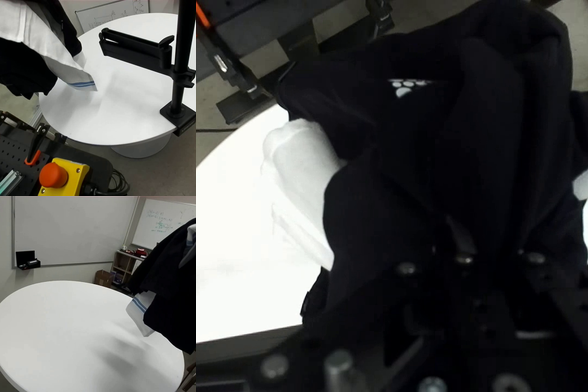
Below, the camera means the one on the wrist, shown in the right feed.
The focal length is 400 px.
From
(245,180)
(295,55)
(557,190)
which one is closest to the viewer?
(557,190)

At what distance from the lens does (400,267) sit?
0.120 meters

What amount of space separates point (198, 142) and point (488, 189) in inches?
55.22

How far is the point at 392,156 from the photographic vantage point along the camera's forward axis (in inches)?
6.66

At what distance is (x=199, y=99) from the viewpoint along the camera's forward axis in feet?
4.383

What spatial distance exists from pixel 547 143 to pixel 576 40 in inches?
64.83

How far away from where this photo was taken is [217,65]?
441mm

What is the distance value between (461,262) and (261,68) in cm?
133.9

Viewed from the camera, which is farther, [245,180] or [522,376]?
[245,180]

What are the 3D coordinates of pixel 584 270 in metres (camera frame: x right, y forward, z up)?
(0.060, 0.124, -0.023)

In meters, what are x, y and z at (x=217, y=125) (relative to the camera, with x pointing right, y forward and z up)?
(-0.584, 1.355, 0.239)

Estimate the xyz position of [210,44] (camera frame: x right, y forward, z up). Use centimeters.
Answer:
(-19.7, 43.9, 16.5)

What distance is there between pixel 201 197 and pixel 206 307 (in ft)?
0.613

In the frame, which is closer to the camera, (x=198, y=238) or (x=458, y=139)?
(x=458, y=139)

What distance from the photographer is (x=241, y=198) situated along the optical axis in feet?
2.160

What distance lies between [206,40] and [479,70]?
382mm

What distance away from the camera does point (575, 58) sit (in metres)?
1.557

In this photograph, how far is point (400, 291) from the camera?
0.360ft

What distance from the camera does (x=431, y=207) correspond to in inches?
6.30

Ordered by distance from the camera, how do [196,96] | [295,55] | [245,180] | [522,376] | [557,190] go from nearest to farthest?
[522,376] → [557,190] → [245,180] → [295,55] → [196,96]

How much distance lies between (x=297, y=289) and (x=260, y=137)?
264 millimetres

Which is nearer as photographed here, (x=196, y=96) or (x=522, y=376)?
(x=522, y=376)

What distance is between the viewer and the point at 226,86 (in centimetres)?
133.4
